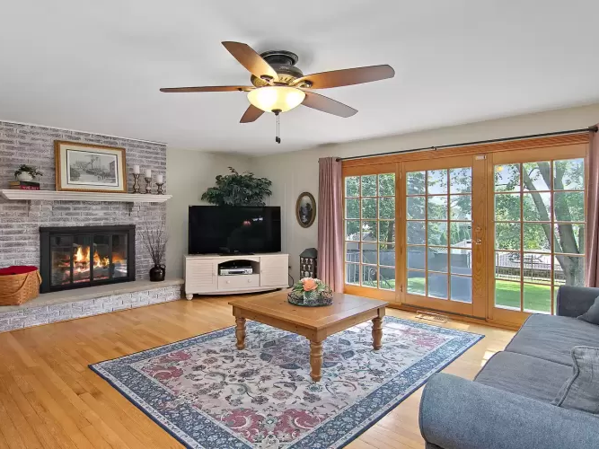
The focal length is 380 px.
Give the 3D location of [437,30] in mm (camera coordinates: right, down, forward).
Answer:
(758, -1069, 2141)

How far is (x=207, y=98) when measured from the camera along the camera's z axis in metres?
3.24

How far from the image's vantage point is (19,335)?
3580 millimetres

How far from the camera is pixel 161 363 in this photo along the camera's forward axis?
117 inches

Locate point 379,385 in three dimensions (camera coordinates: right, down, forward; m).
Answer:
(0.55, 1.12, 2.68)

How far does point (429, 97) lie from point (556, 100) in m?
1.15

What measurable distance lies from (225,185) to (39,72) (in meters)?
3.31

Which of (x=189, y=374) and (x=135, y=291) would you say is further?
(x=135, y=291)

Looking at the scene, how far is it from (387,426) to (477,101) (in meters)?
2.79

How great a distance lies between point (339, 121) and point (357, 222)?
1686mm

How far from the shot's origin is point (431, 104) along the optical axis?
355 cm

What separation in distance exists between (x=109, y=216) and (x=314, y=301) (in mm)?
3184

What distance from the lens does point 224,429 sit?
2.10 metres

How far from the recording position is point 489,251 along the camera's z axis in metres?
4.25

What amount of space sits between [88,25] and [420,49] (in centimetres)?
191

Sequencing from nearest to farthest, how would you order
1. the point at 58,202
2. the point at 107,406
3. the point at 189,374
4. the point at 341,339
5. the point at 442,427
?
the point at 442,427 < the point at 107,406 < the point at 189,374 < the point at 341,339 < the point at 58,202

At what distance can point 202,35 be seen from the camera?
2.11m

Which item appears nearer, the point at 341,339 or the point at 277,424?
the point at 277,424

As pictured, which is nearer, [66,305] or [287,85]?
[287,85]

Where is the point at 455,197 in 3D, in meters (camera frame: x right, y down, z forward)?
(1.79, -0.32, 4.49)

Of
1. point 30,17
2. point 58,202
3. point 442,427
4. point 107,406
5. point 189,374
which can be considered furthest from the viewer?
point 58,202

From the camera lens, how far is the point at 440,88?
309 centimetres

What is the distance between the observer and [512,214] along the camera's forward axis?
4.13 m
